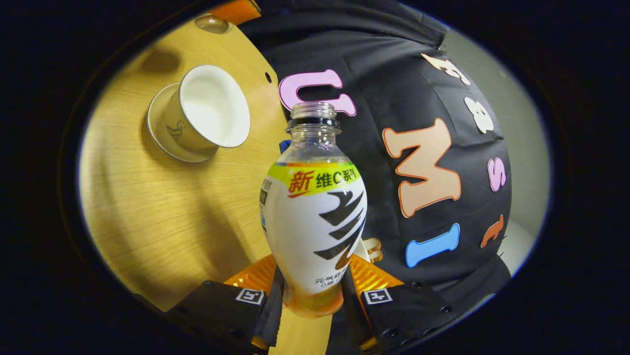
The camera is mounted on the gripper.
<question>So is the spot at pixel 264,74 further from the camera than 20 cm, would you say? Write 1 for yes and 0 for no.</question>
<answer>1</answer>
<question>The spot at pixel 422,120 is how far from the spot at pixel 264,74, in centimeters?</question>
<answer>70.9 cm.</answer>
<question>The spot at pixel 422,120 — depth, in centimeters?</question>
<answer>53.0 cm.</answer>
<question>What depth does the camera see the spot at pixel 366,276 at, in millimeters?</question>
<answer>87 mm.</answer>
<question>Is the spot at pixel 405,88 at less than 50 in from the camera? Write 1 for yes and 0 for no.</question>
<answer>1</answer>
